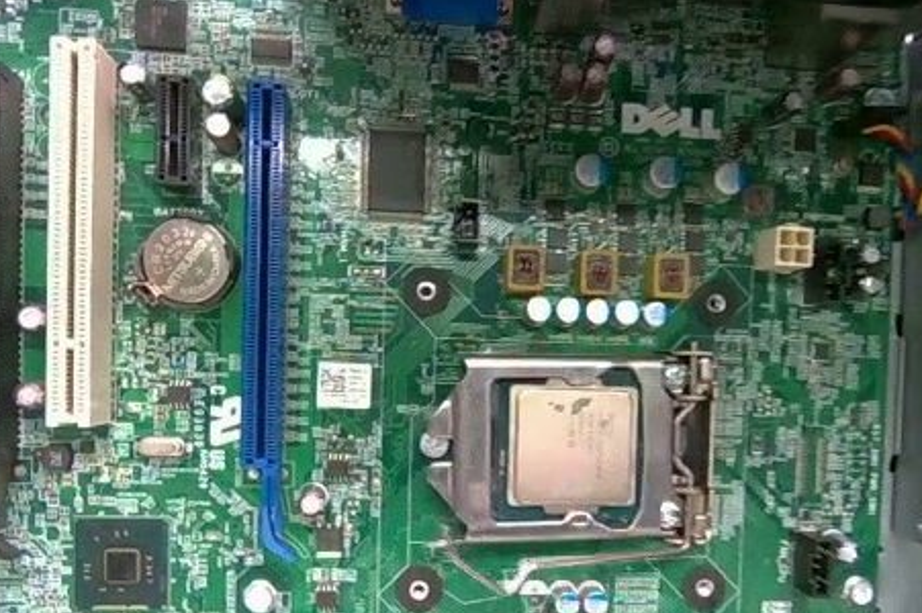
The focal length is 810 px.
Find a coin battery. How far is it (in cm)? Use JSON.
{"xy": [185, 262], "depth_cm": 18.8}
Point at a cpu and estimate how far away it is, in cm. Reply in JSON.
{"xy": [571, 448], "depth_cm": 20.2}
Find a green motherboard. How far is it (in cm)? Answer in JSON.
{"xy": [369, 509], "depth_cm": 20.2}
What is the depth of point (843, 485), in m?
0.22
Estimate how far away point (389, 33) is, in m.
0.20
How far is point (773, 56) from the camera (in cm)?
21.0
